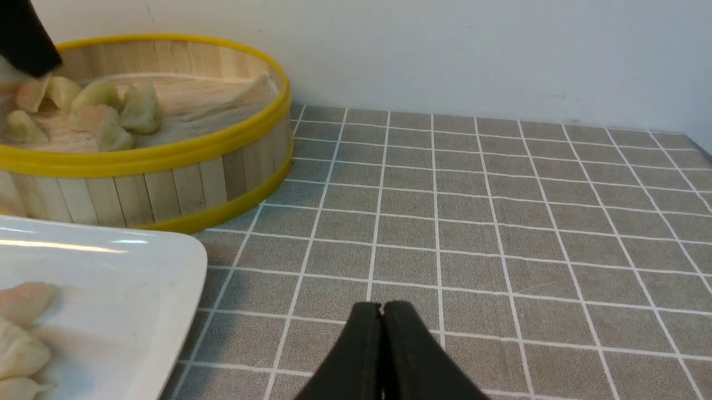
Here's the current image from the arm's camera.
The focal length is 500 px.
From the camera's point of view, which is nearer: the plate seen at 138,271 or point 263,93? Answer in a sentence.
=> In the depth comparison of the plate seen at 138,271 and point 263,93, the closer one is the plate seen at 138,271.
From the camera's point of view, which is nearer: point 108,159 or point 291,233? Answer in a sentence.
=> In the depth comparison of point 108,159 and point 291,233, the closer one is point 108,159.
From the camera's point of view, which is nearer: point 692,289 or point 564,189? Answer in a sentence.
=> In the depth comparison of point 692,289 and point 564,189, the closer one is point 692,289.
From the camera's point of view, which is nearer: the basket seen at 167,184 or point 76,115? Answer in a sentence.
=> In the depth comparison of the basket seen at 167,184 and point 76,115, the closer one is the basket seen at 167,184.
